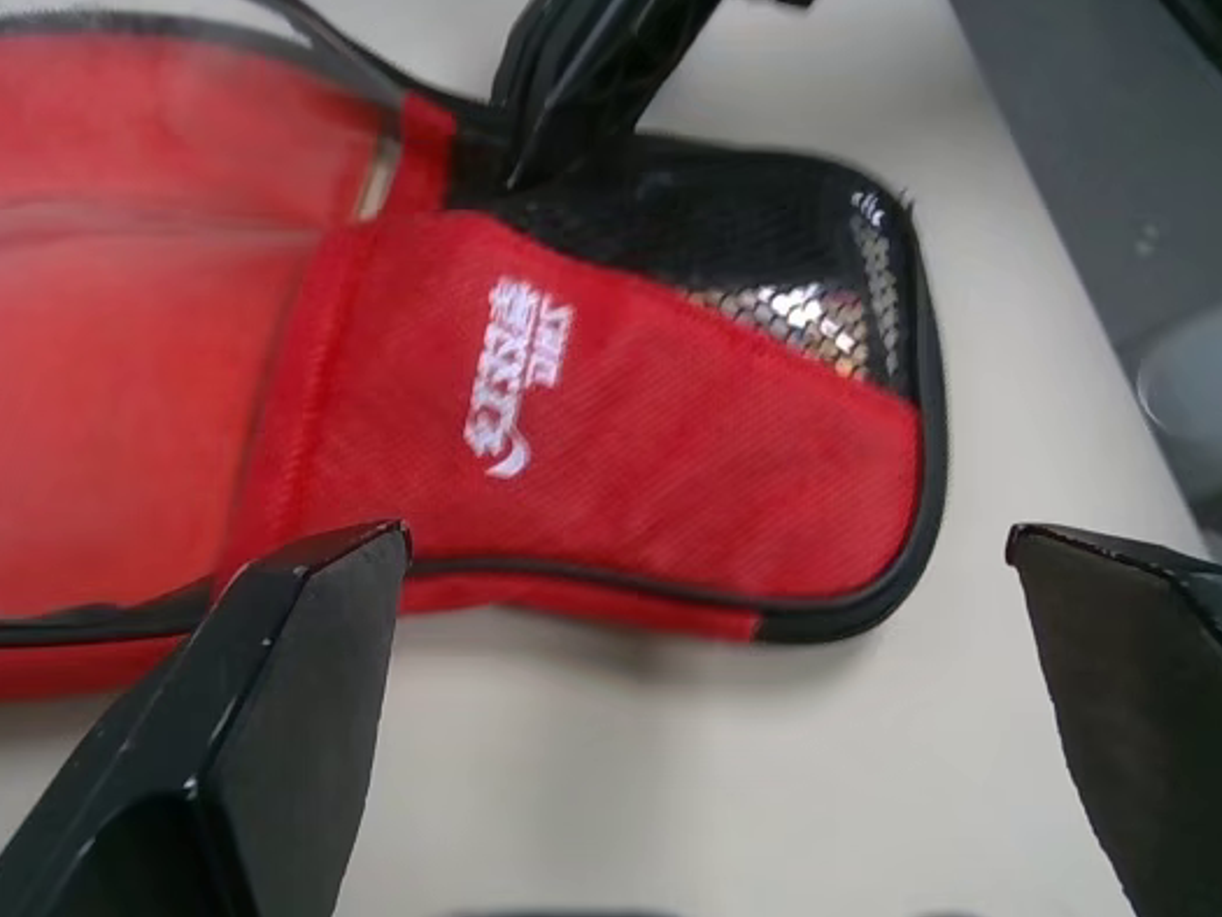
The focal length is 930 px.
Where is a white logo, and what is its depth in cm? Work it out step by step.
Location: (515, 375)
Edge pixels: (476, 373), (551, 387)
Apparent span = √((551 - 476)² + (387 - 373)²) = 76 px
True span ≈ 1.4 cm
Depth = focal length × true span / apparent span = 930 × 1.4 / 76 = 17.1 cm
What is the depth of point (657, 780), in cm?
15.5
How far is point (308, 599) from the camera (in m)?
0.074
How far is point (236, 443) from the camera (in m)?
0.168
